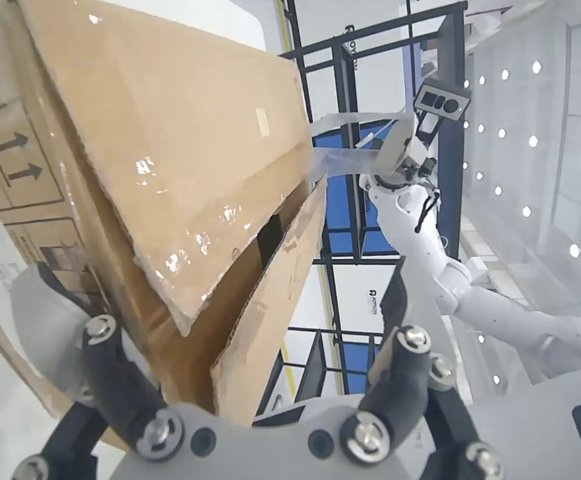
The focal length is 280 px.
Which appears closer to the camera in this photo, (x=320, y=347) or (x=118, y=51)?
(x=118, y=51)

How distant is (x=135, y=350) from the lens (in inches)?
2.86

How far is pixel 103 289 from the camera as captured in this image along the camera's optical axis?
86 mm

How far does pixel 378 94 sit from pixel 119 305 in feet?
9.961

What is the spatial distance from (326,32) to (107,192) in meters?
3.118

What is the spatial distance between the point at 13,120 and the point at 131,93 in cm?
3.7

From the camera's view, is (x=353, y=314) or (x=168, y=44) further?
(x=353, y=314)

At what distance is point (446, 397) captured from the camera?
7.4cm

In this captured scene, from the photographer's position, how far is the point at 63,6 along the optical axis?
7.0cm

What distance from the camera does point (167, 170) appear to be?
0.339ft

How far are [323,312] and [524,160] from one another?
4.587 metres

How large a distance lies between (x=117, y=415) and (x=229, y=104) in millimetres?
163

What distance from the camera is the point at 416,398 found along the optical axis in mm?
66

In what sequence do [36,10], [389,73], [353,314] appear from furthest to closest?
1. [353,314]
2. [389,73]
3. [36,10]

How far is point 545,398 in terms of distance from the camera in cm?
41.2

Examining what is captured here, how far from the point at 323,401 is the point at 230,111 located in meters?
0.643

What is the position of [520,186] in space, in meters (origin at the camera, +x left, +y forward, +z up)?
(-4.088, 5.127, 0.946)

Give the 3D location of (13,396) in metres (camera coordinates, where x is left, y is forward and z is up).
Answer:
(0.211, 0.175, -0.119)

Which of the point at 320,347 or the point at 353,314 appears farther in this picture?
the point at 353,314

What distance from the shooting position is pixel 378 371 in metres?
0.077

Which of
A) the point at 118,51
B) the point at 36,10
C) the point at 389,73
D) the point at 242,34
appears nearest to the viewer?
the point at 36,10

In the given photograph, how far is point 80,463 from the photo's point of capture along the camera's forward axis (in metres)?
0.059

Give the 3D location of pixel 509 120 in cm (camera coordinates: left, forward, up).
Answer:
(-374.4, 489.1, 203.9)
